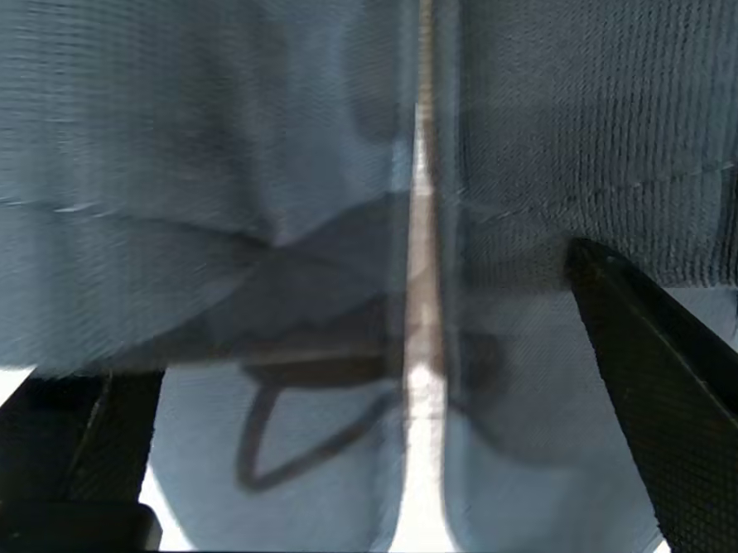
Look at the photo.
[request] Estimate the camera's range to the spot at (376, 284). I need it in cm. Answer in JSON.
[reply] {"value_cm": 13.6}
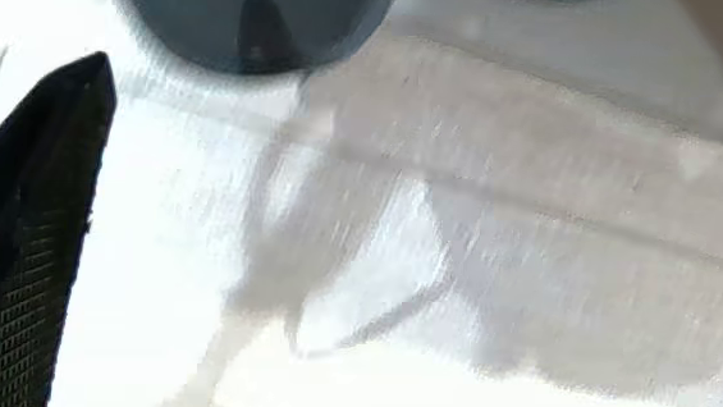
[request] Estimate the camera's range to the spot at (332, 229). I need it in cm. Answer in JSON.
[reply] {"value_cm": 33.2}
